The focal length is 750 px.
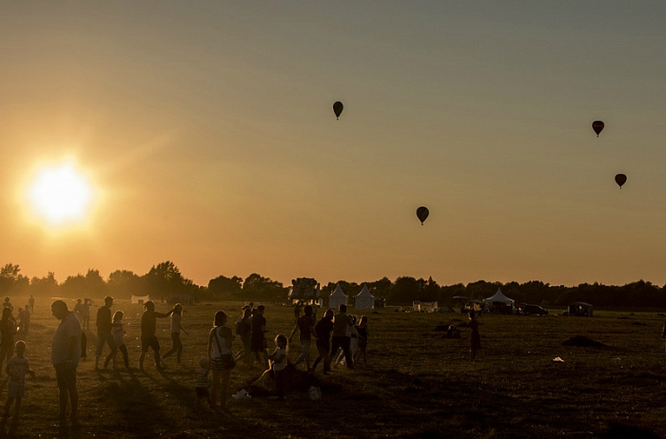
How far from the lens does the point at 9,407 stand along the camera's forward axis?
626 inches

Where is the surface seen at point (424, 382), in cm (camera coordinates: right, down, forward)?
(277, 492, 2272)

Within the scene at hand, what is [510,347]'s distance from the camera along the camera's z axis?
128 feet

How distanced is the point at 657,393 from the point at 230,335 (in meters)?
12.7

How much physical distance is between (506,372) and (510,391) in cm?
477

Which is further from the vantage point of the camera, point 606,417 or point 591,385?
point 591,385

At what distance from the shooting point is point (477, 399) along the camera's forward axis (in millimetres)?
19688

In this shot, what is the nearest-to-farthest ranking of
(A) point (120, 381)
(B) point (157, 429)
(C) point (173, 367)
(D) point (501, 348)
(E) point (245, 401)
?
(B) point (157, 429)
(E) point (245, 401)
(A) point (120, 381)
(C) point (173, 367)
(D) point (501, 348)

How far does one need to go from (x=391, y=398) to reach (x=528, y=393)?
4193mm

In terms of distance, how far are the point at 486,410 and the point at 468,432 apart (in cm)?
293

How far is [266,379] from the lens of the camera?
20.0m

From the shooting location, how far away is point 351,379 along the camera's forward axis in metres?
23.0

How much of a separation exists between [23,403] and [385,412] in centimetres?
894

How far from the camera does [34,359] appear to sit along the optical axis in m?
30.0

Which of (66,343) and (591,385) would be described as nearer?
(66,343)

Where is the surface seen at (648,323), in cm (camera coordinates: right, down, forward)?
(3263, 1078, 7794)

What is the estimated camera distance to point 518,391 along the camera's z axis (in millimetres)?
21578

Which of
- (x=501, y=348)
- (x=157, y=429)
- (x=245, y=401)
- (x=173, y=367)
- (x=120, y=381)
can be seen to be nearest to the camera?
(x=157, y=429)

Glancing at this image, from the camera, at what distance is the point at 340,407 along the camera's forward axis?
1819 cm

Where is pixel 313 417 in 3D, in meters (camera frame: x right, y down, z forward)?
(-0.43, 4.42, 16.78)

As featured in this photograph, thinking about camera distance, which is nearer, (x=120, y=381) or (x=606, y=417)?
(x=606, y=417)

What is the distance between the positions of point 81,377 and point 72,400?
26.1 ft

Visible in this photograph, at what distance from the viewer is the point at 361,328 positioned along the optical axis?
26641 millimetres
